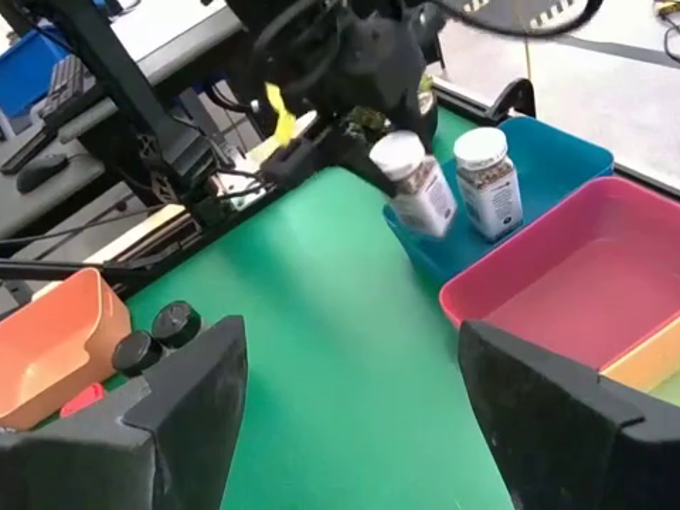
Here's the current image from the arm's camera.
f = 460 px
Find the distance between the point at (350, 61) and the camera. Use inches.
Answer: 12.6 in.
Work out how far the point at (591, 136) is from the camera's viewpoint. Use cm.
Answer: 178.6 cm.
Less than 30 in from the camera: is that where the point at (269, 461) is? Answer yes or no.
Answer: Yes.
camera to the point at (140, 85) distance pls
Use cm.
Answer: 52.9 cm.
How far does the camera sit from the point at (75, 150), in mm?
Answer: 994 mm.
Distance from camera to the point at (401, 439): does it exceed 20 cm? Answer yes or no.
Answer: Yes.
